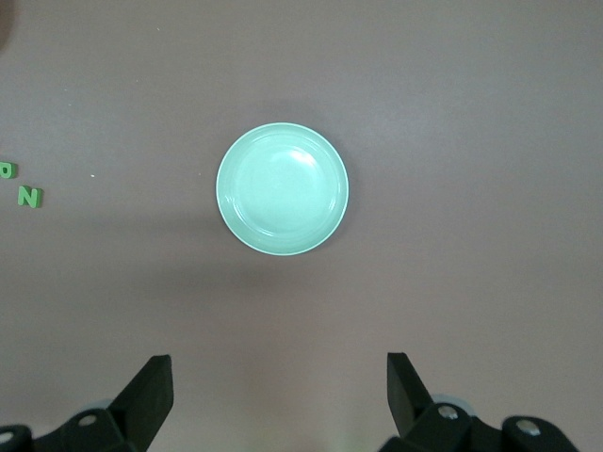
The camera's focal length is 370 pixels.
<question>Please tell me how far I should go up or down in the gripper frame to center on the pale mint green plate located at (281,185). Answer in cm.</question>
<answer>Move 7.7 cm up.</answer>
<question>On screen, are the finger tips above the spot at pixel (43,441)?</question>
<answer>Yes.</answer>
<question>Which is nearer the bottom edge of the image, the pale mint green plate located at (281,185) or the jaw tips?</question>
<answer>The jaw tips are nearer the bottom of the image than the pale mint green plate located at (281,185).</answer>
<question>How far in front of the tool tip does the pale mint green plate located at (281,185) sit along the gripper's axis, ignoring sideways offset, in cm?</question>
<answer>I'd say 40.9 cm.</answer>
